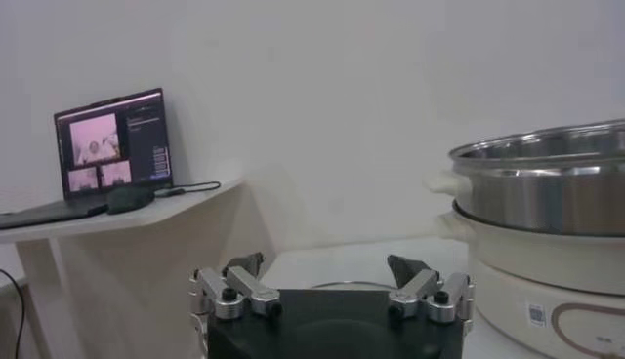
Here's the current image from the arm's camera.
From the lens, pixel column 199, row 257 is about 35 in away.
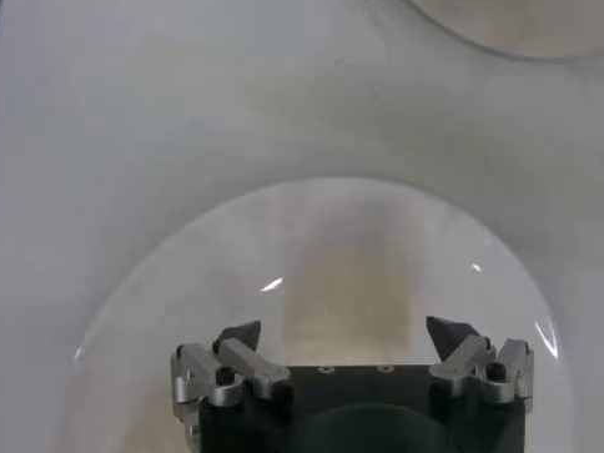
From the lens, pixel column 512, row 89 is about 11 in away.
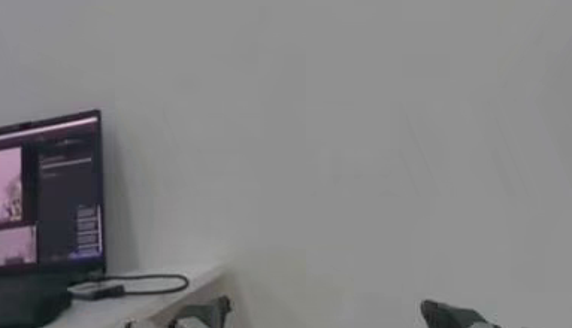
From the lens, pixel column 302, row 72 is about 28 in away.
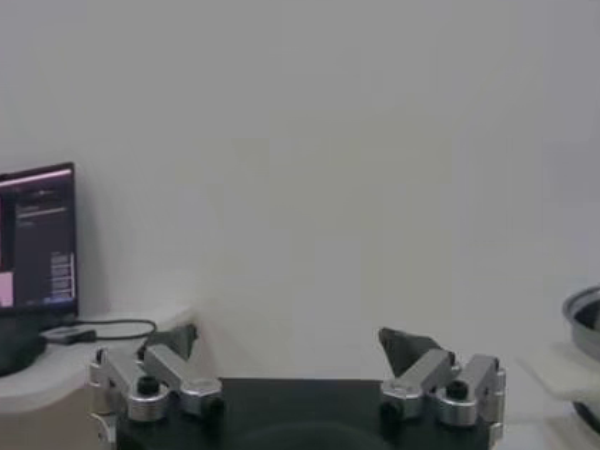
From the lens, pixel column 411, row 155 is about 27 in away.
